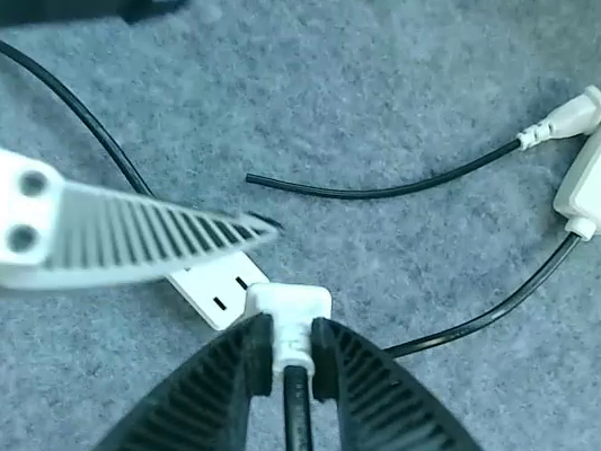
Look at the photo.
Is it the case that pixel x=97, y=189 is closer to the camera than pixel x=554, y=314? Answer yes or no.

yes

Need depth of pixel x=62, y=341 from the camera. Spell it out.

twenty-two centimetres

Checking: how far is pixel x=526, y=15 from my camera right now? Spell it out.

twenty-four centimetres

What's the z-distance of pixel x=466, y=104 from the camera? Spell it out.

twenty-four centimetres

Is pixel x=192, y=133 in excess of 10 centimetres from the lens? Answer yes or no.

yes

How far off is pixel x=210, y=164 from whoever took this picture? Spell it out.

twenty-three centimetres

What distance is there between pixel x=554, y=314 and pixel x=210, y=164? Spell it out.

seventeen centimetres

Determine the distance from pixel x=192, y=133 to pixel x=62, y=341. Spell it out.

ten centimetres

